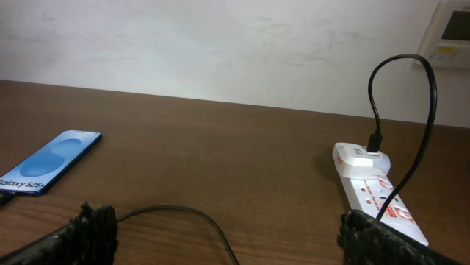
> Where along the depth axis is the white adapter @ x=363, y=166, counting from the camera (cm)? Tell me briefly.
Estimated at 33.7 centimeters.
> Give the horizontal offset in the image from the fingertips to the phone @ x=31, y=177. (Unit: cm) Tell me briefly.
28.7 centimeters to the left, roughly.
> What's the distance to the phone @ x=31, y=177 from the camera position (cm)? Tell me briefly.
I'd estimate 33.5 centimeters.
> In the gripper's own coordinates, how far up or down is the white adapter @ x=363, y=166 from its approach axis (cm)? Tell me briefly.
It's 11.4 centimeters down.
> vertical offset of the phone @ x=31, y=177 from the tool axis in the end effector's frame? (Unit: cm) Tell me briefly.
Go 12.8 centimeters down.
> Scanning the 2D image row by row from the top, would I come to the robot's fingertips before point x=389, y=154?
No.
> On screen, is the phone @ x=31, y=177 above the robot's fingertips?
Yes.
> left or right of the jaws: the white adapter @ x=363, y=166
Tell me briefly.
Right, as far as I can tell.
